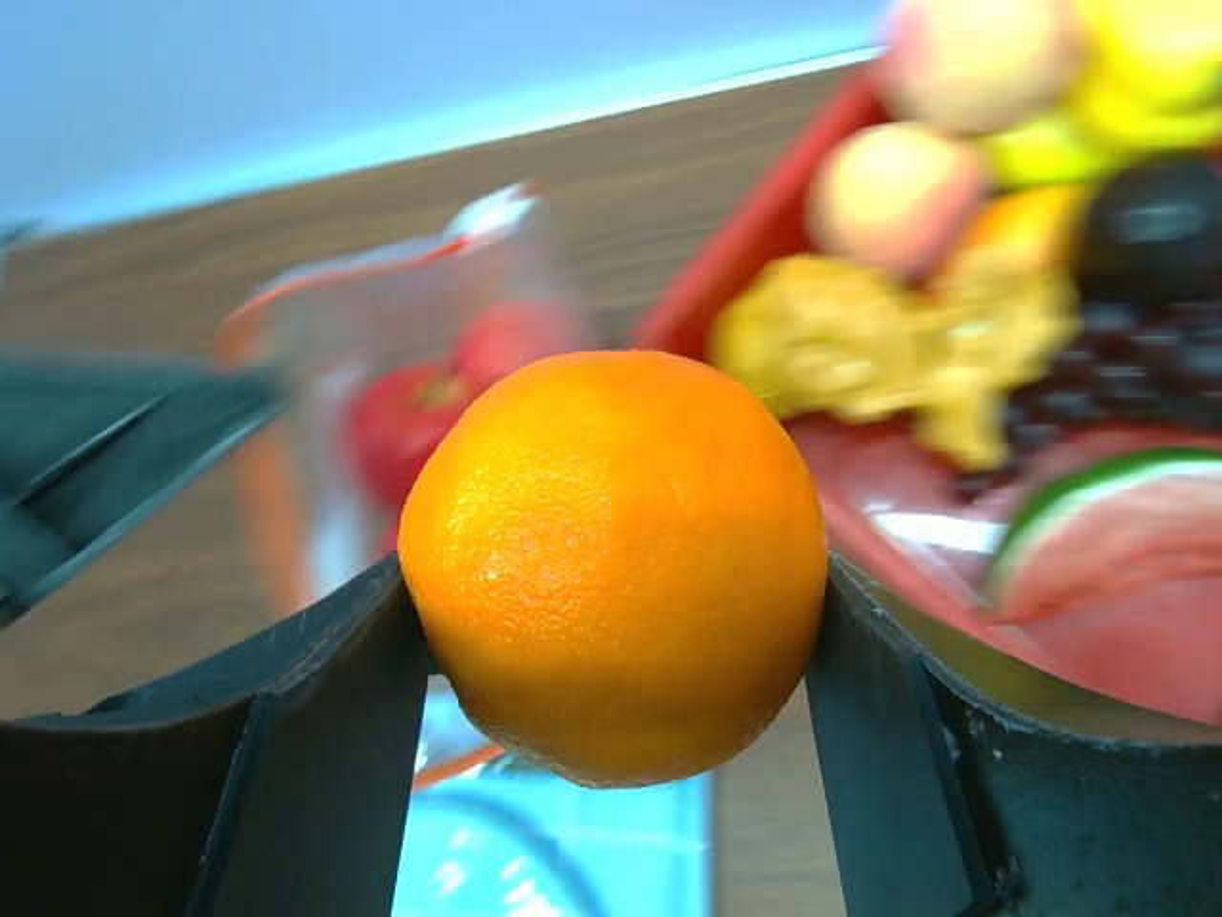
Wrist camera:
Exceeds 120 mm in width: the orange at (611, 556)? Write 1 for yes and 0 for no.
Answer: 0
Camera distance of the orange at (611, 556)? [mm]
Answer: The camera is 107 mm from the orange at (611, 556).
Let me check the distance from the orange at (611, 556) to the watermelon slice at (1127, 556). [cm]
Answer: Somewhere around 33.1 cm.
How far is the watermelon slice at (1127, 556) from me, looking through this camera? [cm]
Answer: Depth: 34.2 cm.
